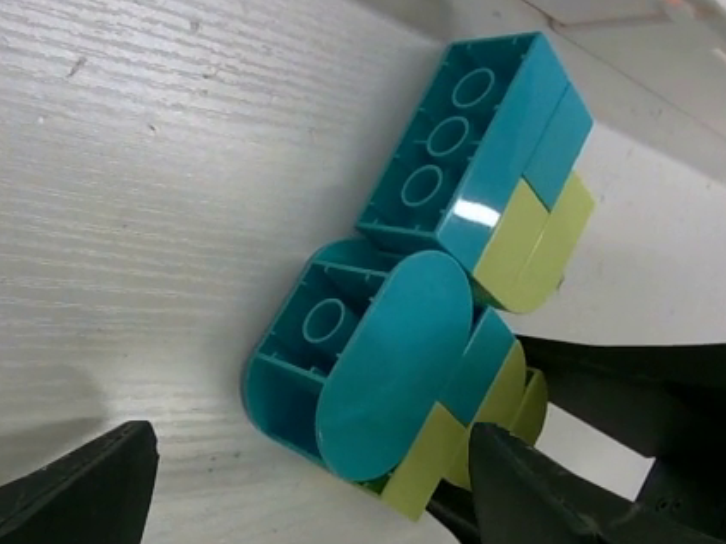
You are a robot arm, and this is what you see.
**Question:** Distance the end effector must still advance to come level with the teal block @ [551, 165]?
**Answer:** Along the tool axis, the teal block @ [551, 165] sits beyond the tool tip by 83 mm.

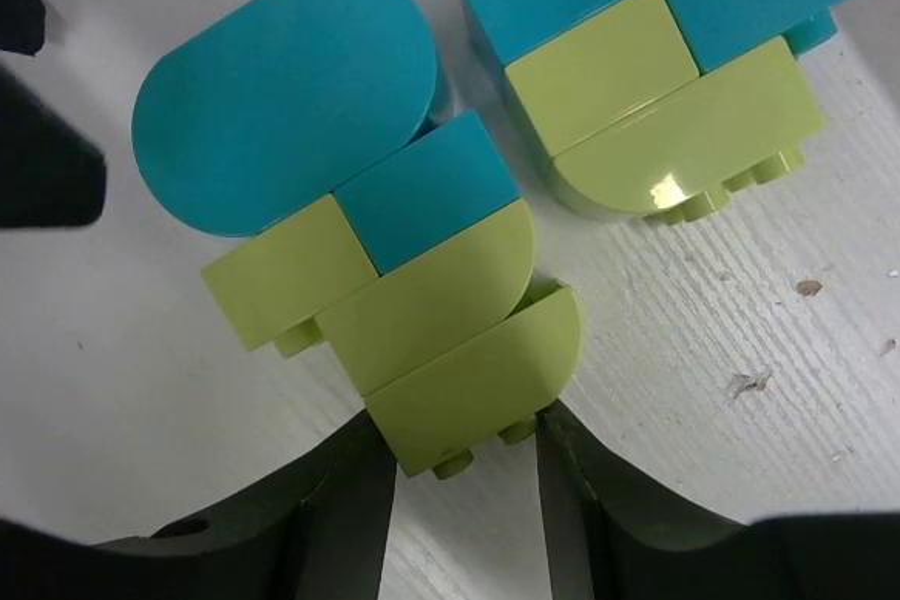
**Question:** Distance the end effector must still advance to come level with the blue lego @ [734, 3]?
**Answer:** Along the tool axis, the blue lego @ [734, 3] sits beyond the tool tip by 34 mm.

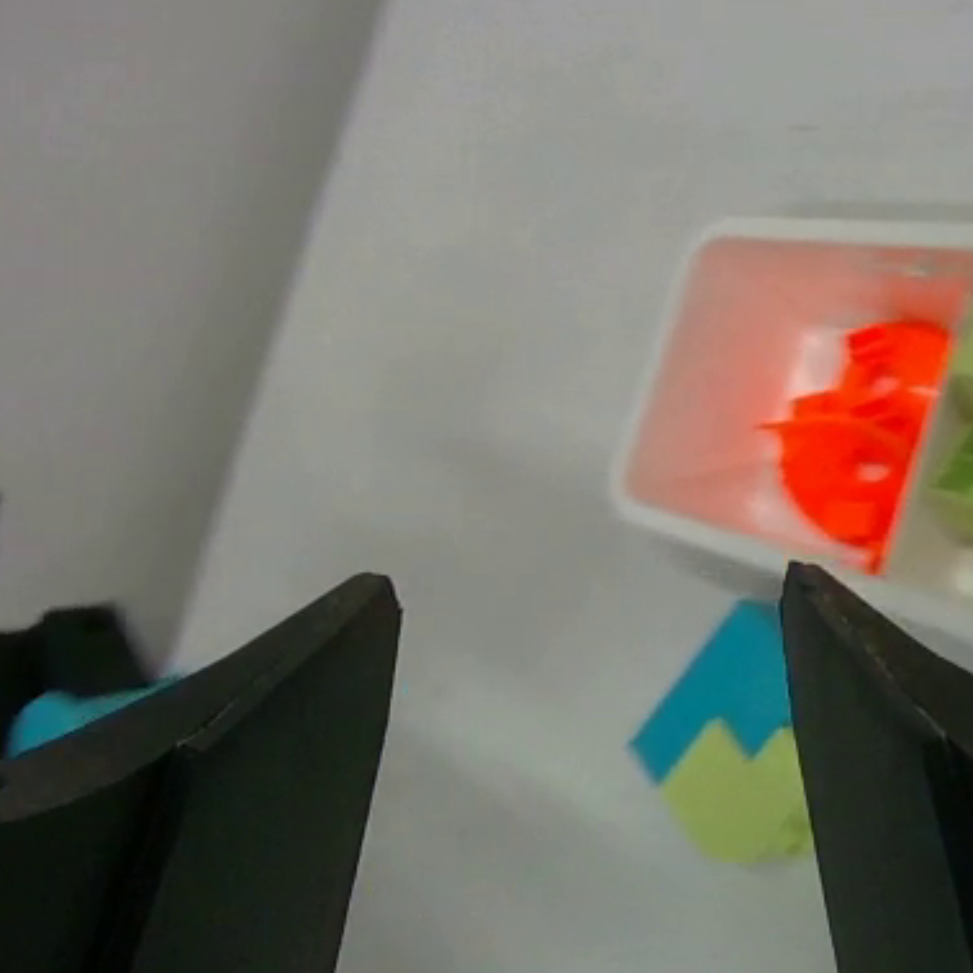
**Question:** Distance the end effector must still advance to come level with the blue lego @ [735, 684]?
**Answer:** Along the tool axis, the blue lego @ [735, 684] sits beyond the tool tip by 63 mm.

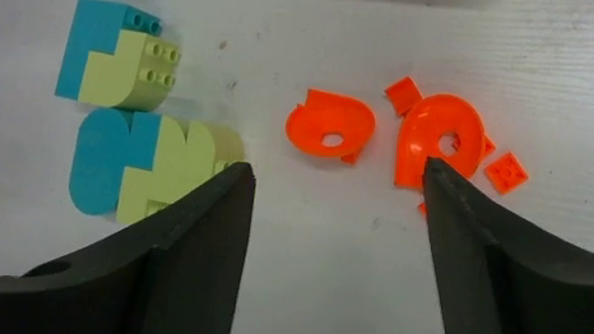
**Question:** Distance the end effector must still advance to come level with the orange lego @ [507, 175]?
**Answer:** Along the tool axis, the orange lego @ [507, 175] sits beyond the tool tip by 55 mm.

